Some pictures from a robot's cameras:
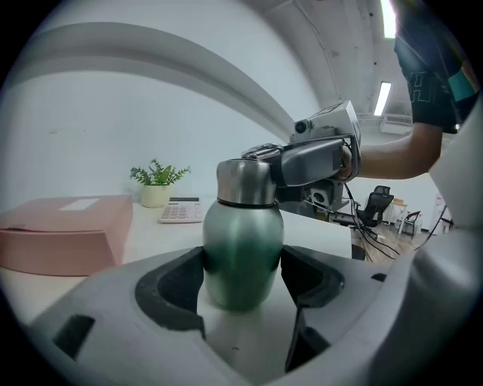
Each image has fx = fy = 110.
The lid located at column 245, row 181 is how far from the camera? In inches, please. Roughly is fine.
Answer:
3 in
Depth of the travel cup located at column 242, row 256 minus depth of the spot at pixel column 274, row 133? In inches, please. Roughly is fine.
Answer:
-36 in
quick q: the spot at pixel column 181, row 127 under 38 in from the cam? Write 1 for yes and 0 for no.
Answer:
1
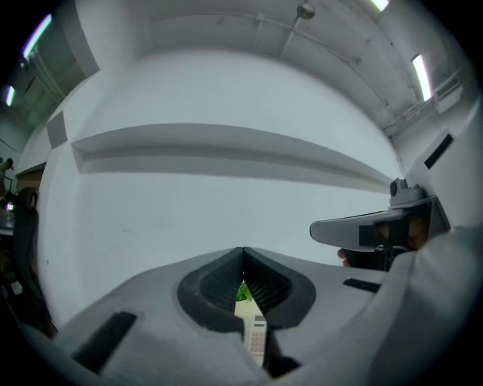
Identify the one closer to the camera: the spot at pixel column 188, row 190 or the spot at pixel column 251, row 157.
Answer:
the spot at pixel column 188, row 190
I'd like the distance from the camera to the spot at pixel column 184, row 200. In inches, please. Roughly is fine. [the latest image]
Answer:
18 in
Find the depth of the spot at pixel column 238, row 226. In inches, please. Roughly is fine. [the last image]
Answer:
19 in
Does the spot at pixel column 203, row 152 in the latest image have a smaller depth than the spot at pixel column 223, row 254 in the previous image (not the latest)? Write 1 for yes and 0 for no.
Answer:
0
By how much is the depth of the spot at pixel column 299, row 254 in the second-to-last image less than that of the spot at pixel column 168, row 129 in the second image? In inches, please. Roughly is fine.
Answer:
13 in
